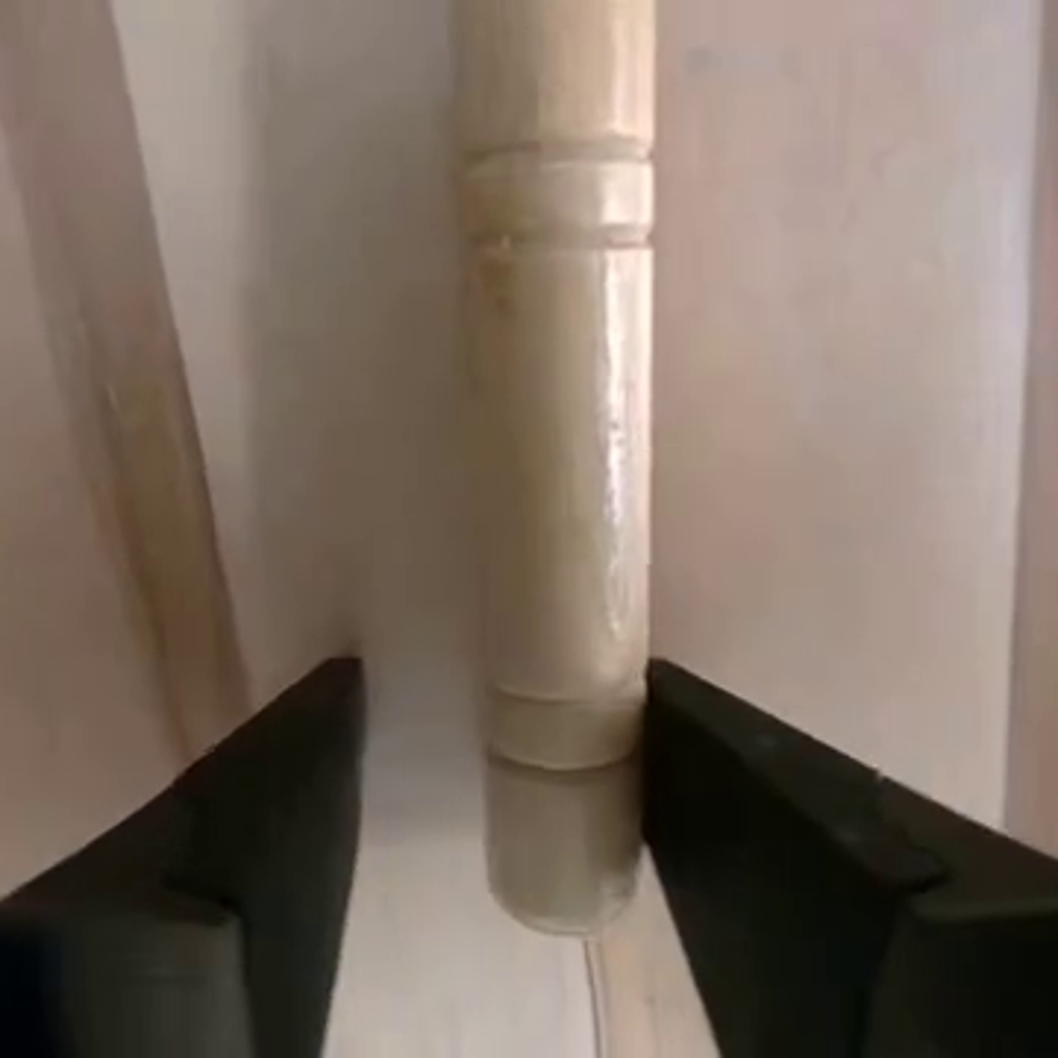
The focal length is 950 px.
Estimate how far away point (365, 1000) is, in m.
0.118
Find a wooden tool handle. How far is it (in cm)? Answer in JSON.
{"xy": [556, 442], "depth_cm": 8.2}
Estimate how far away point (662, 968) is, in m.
0.117
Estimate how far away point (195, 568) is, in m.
0.100
